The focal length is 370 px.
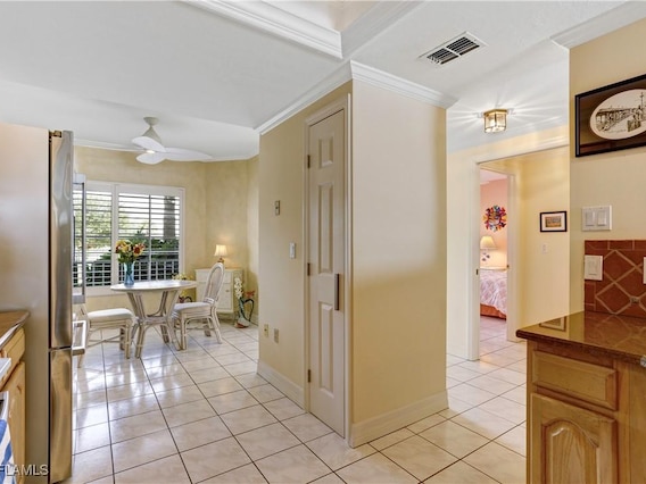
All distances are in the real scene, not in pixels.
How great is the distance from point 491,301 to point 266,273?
4114 millimetres

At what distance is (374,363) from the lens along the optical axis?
2.38 metres

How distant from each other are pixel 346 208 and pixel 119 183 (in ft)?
15.1

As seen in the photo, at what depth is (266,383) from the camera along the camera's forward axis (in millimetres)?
3299

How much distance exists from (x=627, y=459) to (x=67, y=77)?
3469 mm

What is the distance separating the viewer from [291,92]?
2686 millimetres

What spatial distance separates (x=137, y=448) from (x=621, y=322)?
8.83 feet

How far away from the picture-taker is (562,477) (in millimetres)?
1288

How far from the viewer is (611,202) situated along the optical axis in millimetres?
1705

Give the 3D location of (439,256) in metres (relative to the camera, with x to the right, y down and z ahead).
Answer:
(0.88, 0.11, 2.74)

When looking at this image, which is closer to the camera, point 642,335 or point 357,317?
point 642,335

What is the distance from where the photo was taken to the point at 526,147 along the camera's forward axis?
352 centimetres

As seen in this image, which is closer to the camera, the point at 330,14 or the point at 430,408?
the point at 330,14

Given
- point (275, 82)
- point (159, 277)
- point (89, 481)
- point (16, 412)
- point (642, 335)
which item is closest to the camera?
point (642, 335)

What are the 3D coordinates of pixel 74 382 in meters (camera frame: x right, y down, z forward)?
(-2.24, 1.27, 3.37)

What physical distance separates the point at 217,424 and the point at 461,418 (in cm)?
172

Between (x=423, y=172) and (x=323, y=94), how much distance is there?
90 cm

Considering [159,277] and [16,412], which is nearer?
[16,412]

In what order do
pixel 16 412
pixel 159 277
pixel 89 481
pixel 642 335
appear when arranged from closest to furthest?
pixel 642 335, pixel 16 412, pixel 89 481, pixel 159 277

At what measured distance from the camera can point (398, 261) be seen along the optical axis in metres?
2.49

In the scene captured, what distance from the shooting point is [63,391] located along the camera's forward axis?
1.96 meters

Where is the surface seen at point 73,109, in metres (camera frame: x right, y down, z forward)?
(-2.50, -1.33, 3.74)

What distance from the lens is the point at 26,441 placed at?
1.88 m
